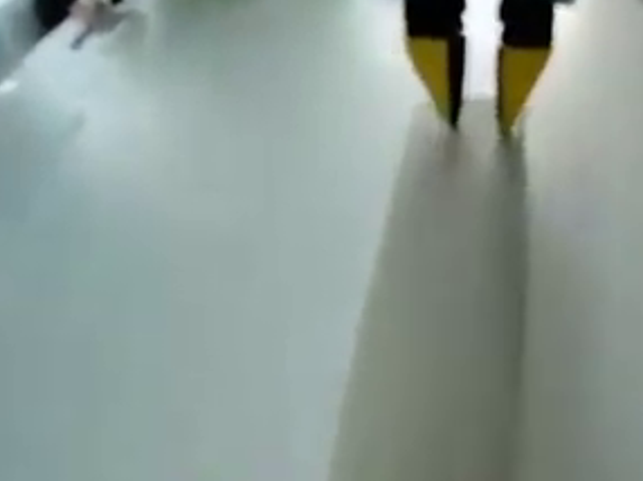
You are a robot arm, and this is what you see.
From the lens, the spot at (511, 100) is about 0.190 metres away.
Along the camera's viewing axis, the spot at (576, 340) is 0.162 metres out.
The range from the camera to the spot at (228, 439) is 0.174 metres.
